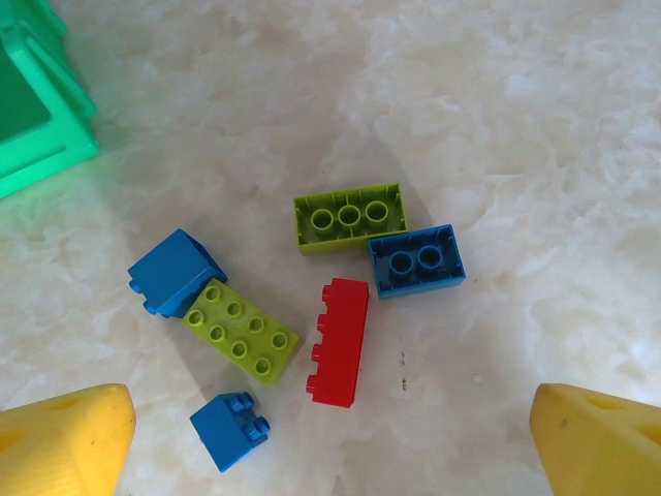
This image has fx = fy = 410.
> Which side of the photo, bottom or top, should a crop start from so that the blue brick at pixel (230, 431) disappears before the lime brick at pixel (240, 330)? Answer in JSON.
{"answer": "bottom"}
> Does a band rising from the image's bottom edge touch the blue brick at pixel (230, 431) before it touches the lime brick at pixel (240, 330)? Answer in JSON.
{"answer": "yes"}
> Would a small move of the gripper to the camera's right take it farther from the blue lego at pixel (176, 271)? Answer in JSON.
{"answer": "yes"}
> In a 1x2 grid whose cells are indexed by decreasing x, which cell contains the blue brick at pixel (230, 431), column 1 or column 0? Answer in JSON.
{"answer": "column 1"}
